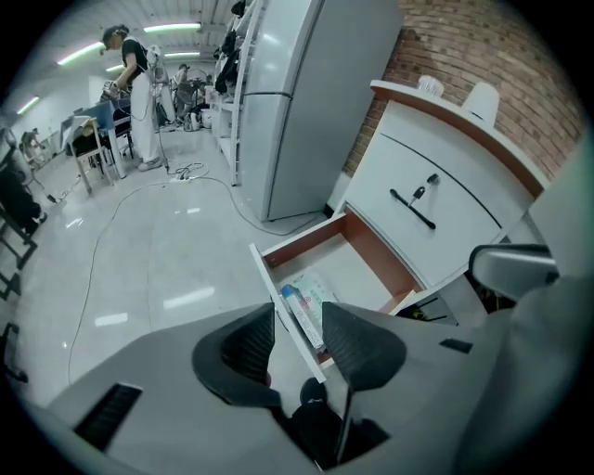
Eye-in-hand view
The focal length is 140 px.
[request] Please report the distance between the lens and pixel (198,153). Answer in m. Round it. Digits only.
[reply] 1.51
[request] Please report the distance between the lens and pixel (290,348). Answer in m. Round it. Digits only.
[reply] 0.49
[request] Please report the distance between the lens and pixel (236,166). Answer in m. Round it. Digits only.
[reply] 1.06
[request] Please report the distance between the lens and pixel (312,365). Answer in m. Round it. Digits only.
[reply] 0.20
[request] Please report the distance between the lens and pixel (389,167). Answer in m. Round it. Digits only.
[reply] 0.27
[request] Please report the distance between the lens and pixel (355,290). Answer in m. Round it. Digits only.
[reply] 0.41
